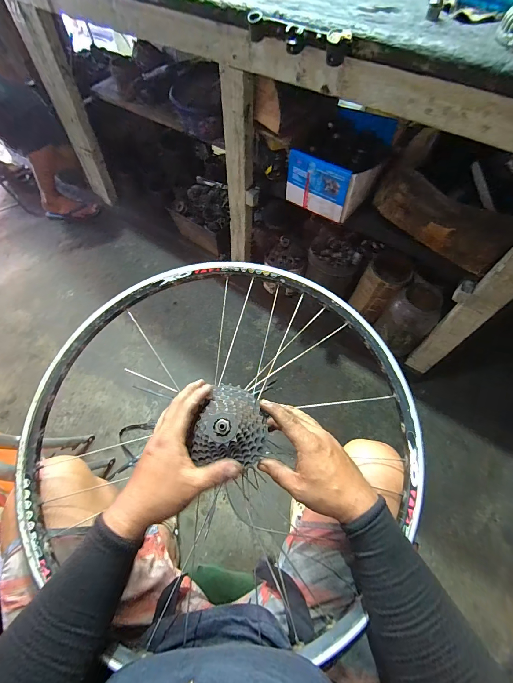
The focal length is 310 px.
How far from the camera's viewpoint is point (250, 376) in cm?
111.4

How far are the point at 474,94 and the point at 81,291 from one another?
135.5cm

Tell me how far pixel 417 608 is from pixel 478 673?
0.226ft

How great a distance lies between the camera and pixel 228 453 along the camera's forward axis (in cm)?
38.6

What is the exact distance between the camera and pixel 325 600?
1.298 ft

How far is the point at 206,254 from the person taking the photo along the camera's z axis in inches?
50.61

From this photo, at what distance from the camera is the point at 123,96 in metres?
1.085

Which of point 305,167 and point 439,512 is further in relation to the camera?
point 439,512

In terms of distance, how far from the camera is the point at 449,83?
0.495 metres

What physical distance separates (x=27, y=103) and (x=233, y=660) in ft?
5.524

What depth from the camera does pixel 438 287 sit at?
0.869 meters

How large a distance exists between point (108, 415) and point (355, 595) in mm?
885

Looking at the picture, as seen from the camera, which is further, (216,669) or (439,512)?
(439,512)

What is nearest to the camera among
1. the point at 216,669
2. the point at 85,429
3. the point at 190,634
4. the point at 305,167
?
the point at 216,669

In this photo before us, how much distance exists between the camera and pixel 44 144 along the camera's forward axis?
1269 mm

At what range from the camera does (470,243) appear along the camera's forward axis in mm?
667

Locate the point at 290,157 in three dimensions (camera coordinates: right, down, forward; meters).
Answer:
(0.087, -0.477, 0.788)

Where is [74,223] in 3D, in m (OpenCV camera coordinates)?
(-0.861, -0.556, 1.441)

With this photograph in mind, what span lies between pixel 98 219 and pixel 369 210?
49.12 inches

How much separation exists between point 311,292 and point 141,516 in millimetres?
404

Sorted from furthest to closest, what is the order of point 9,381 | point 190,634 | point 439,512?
point 9,381 > point 439,512 > point 190,634

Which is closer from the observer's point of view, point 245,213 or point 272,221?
point 245,213

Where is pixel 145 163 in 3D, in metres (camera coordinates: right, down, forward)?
(-0.517, -0.830, 1.419)
